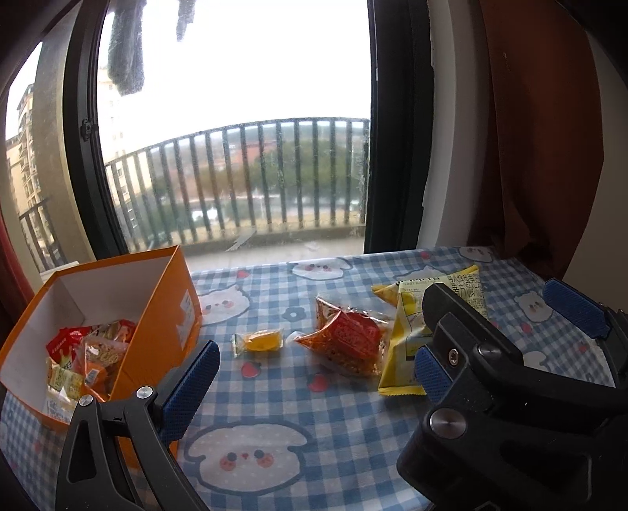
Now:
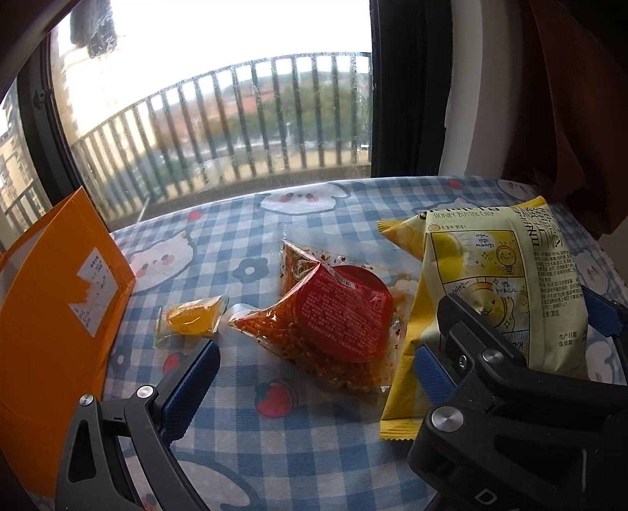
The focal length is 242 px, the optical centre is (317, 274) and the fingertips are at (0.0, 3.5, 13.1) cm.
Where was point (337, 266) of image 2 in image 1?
[348, 312]
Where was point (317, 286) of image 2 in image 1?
[341, 321]
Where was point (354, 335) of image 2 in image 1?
[361, 346]
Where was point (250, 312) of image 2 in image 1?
[304, 335]
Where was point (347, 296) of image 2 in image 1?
[356, 327]
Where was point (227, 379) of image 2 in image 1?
[288, 373]
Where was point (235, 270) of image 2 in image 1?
[283, 314]
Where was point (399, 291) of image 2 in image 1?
[383, 326]
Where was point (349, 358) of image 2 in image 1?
[359, 356]
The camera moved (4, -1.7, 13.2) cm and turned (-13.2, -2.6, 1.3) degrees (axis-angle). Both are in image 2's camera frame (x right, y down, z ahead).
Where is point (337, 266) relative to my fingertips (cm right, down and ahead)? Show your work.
In image 1: (348, 312)
Lens distortion: small
Corrected for the turn = (348, 312) rotated by (13.2, 2.6, -1.3) degrees = (359, 255)
Disparity in x = 359 - 337 = 22 px
Pixels from centre = 359 - 317 = 42 px
Depth = (focal length * move right - pixels from centre * move ahead) / disparity = (242 * 4 - 42 * 13.2) / 22 = (968 - 554.4) / 22 = 413.6 / 22 = 18.8 cm
Right of the camera = (x - centre x) * depth / focal length = (337 - 317) * 18.8 / 242 = 1.6 cm
Down from the camera = (y - centre y) * depth / focal length = (266 - 274) * 18.8 / 242 = -0.6 cm
Offset = (right, down, depth) - fingertips = (1.6, -0.6, 18.8) - (0.0, 3.5, 13.1) = (1.6, -4.1, 5.7) cm
Between the fingers? no
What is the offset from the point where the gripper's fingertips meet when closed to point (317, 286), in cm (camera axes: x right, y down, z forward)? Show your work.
In image 1: (341, 321)
Lens distortion: small
Corrected for the turn = (341, 321) rotated by (13.2, 2.6, -1.3) degrees = (352, 264)
Disparity in x = 352 - 317 = 35 px
Pixels from centre = 352 - 317 = 35 px
Depth = (focal length * move right - pixels from centre * move ahead) / disparity = (242 * 4 - 35 * 13.2) / 35 = (968 - 462) / 35 = 506 / 35 = 14.5 cm
Right of the camera = (x - centre x) * depth / focal length = (317 - 317) * 14.5 / 242 = 0.0 cm
Down from the camera = (y - centre y) * depth / focal length = (286 - 274) * 14.5 / 242 = 0.7 cm
Offset = (right, down, depth) - fingertips = (0.0, 0.7, 14.5) - (0.0, 3.5, 13.1) = (0.0, -2.8, 1.4) cm
Between the fingers? no
